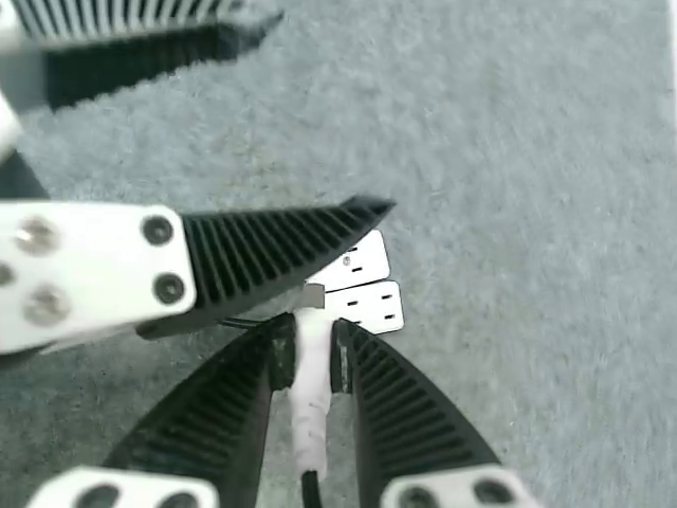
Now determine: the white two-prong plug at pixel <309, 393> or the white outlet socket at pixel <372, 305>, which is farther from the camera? The white outlet socket
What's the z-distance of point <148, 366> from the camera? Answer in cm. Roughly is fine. 26 centimetres
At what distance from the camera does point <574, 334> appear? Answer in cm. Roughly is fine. 36 centimetres
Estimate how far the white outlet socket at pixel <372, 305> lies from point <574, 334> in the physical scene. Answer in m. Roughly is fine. 0.18 metres
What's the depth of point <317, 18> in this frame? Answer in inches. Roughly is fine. 12 inches
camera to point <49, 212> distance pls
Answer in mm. 75 millimetres
